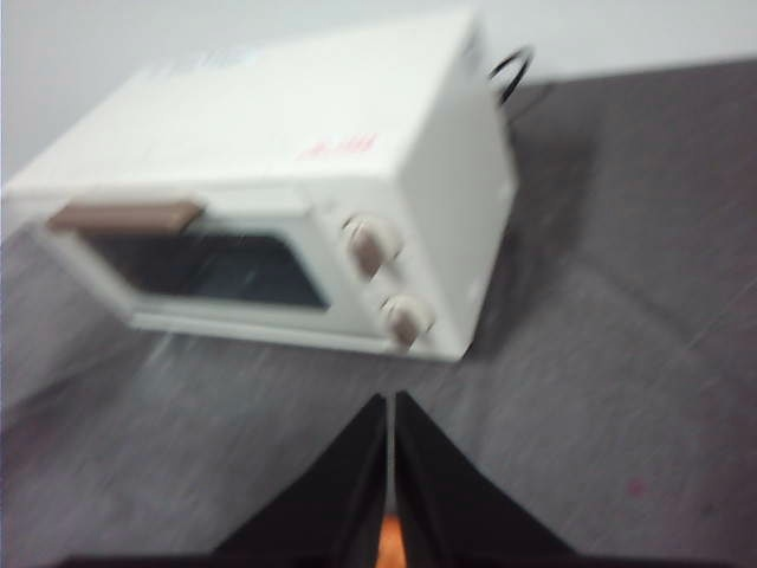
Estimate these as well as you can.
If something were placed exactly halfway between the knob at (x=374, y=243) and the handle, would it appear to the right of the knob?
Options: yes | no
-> no
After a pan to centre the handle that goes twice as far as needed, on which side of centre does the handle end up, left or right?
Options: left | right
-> right
